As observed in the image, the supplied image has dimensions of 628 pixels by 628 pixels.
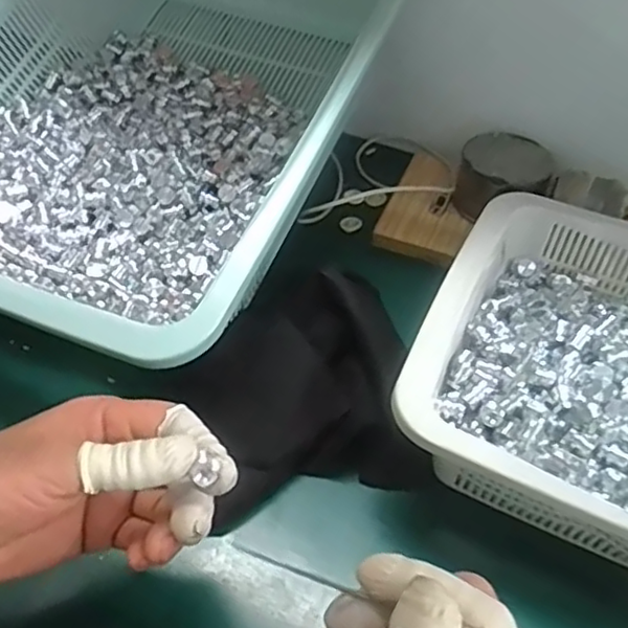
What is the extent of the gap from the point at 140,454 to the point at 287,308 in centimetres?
20.3

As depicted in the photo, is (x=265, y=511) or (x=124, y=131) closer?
(x=265, y=511)

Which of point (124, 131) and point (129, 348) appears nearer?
point (129, 348)

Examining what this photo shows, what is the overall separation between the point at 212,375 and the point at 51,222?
167 millimetres

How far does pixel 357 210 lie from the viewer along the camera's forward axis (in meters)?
0.617

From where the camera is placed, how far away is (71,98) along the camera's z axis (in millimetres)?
571

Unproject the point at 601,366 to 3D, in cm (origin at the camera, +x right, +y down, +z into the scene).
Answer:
(17.8, 3.3, 41.6)

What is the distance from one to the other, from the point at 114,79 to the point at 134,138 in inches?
3.38

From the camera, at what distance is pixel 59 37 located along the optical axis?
1.920 feet

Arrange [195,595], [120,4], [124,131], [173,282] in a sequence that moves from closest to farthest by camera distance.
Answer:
[195,595]
[173,282]
[124,131]
[120,4]

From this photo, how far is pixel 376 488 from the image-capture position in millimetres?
434

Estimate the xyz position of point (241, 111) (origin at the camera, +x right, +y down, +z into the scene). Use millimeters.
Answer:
(-63, -175, 580)

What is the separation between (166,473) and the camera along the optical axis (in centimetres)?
28.9

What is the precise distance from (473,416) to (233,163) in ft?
0.918

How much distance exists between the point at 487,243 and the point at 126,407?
270 mm

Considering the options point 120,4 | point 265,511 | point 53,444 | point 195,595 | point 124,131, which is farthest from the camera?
point 120,4

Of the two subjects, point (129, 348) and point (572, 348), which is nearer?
point (129, 348)

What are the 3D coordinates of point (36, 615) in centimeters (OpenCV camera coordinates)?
(-14.9, 16.1, 35.9)

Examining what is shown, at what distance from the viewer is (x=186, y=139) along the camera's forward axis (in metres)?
0.558

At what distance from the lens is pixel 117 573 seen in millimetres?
381

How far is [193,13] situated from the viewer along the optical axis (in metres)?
0.659

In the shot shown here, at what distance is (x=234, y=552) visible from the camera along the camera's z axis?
15.75 inches

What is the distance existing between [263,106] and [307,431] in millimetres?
296
